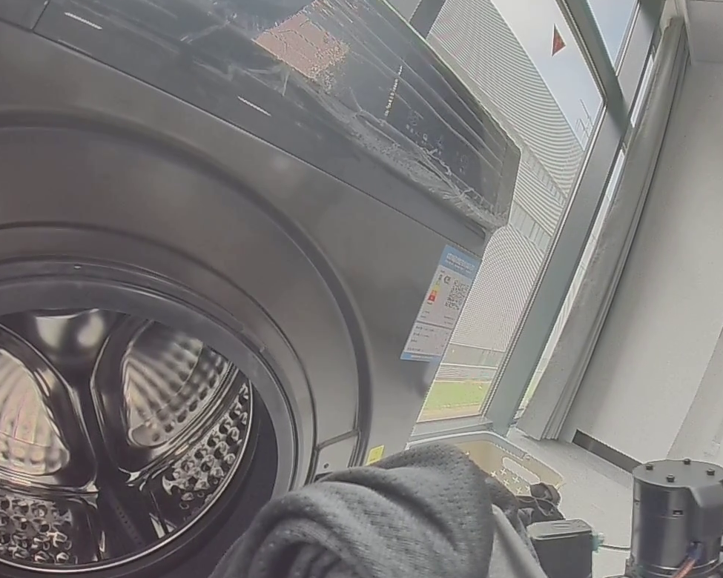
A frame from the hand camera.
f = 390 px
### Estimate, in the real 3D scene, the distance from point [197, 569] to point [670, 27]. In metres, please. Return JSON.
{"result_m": 3.23}

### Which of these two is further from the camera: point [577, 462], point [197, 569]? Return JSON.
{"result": "point [577, 462]"}

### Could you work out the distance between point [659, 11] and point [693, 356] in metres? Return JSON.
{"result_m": 2.22}

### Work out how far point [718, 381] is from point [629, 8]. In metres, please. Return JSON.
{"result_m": 2.36}

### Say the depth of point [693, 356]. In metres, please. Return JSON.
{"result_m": 1.67}

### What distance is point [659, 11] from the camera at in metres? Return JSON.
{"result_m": 1.63}

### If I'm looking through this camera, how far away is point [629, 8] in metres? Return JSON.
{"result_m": 1.63}

